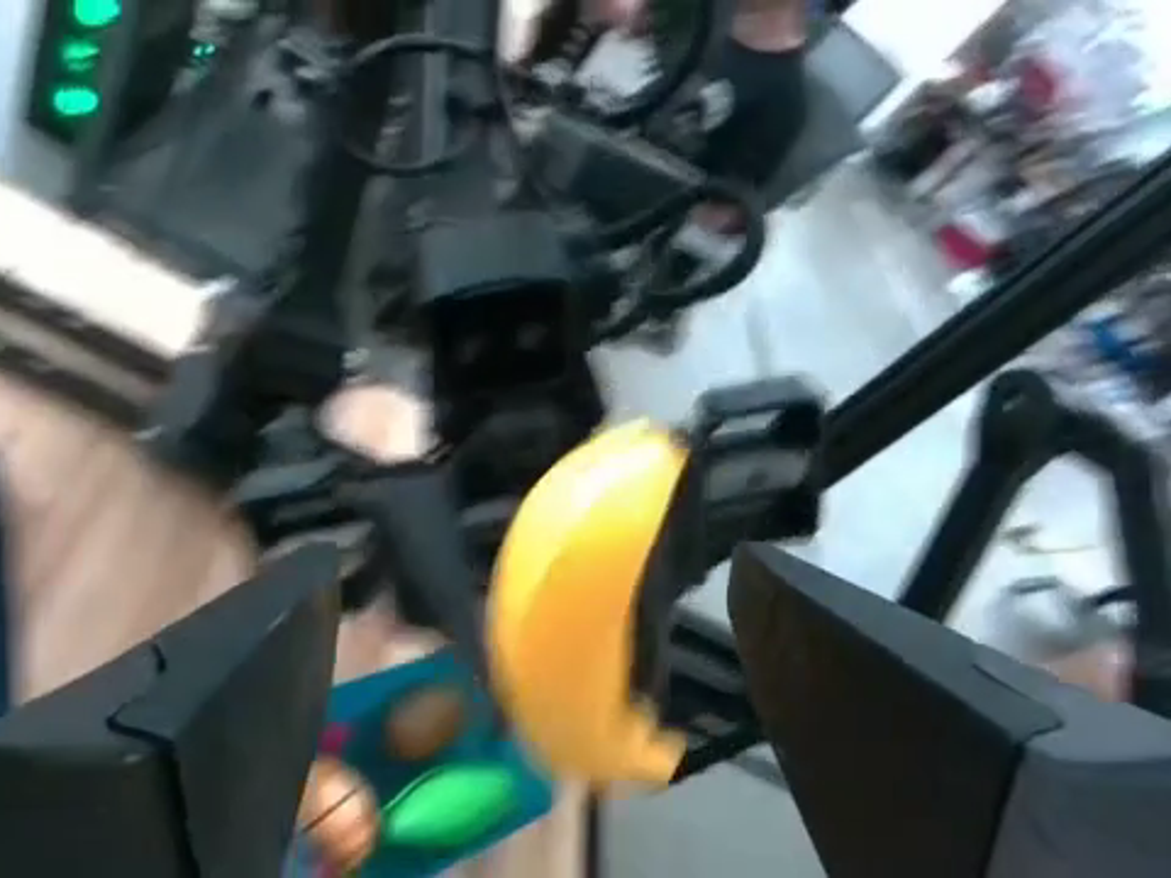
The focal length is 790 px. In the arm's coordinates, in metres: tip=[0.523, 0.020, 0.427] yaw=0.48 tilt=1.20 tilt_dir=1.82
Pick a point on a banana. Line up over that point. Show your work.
Banana: at (584, 598)
Where the gripper would land: below the image
Gap right in the image ≈ 0.017 m
Gap up in the image ≈ 0.011 m
Image right, in the arm's axes = (cos(yaw), sin(yaw)) = (cos(0.48), sin(0.48)) = (0.887, 0.462)
Image up, in the arm's axes = (-sin(yaw), cos(yaw)) = (-0.462, 0.887)
Move = gap right × image right + gap up × image up = 0.017 × (0.887, 0.462) + 0.011 × (-0.462, 0.887) = (0.010, 0.018) m
Goal = tip + move = (0.523, 0.020) + (0.010, 0.018) = (0.533, 0.038) m
Distance to move = √(0.010² + 0.018²) = 0.021 m
Lined up before the move (within 0.02 m)? 0.021 ≥ 0.02, so no
